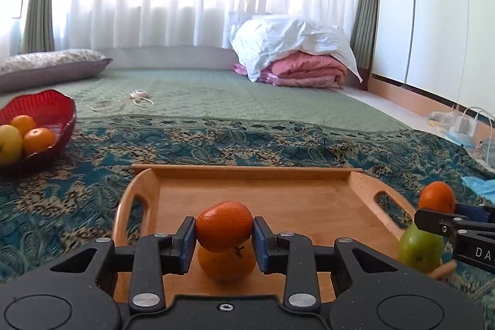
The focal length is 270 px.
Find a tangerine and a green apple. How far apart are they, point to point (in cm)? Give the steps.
Tangerine: pixel (224, 226), depth ≈ 13.6 cm
Green apple: pixel (420, 248), depth ≈ 21.1 cm
Difference across the image ≈ 21.3 cm
Depth difference = 21.1 - 13.6 = 7.5 cm
Distance = √(difference across the image² + depth difference²) = √(21.3² + 7.5²) = 22.6 cm
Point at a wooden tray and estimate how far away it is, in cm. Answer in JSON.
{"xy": [325, 204], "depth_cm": 35.1}
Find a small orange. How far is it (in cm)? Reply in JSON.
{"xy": [37, 140], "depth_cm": 37.0}
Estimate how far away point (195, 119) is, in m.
0.663
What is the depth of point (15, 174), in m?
0.334
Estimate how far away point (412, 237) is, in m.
0.223
